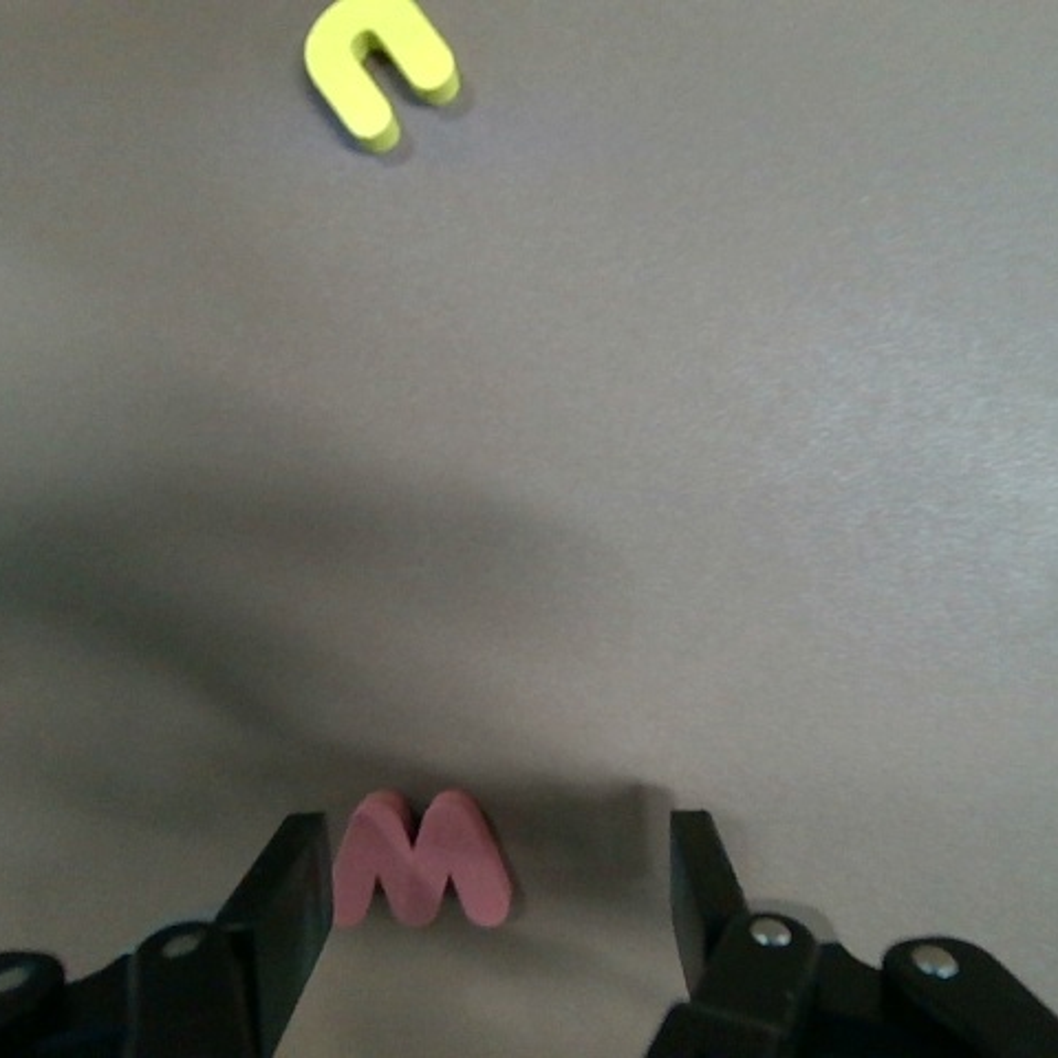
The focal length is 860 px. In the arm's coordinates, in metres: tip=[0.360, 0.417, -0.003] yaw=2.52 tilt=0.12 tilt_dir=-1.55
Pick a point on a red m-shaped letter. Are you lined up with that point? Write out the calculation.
Red m-shaped letter: at (419, 860)
Where the gripper would land: (502, 835)
Gap right in the image ~ -0.016 m
Gap up in the image ~ -0.004 m
Image right, in the arm's axes = (cos(yaw), sin(yaw)) = (cos(2.52), sin(2.52)) = (-0.813, 0.582)
Image up, in the arm's axes = (-sin(yaw), cos(yaw)) = (-0.582, -0.813)
Move = gap right * image right + gap up * image up = -0.016 * (-0.813, 0.582) + (-0.004) * (-0.582, -0.813) = (0.015, -0.006) m
Goal = tip + move = (0.360, 0.417) + (0.015, -0.006) = (0.375, 0.411) m
Distance to move = sqrt(0.015**2 + (-0.006)**2) = 0.016 m
Lined up (within 0.02 m)? 0.016 < 0.02, so yes
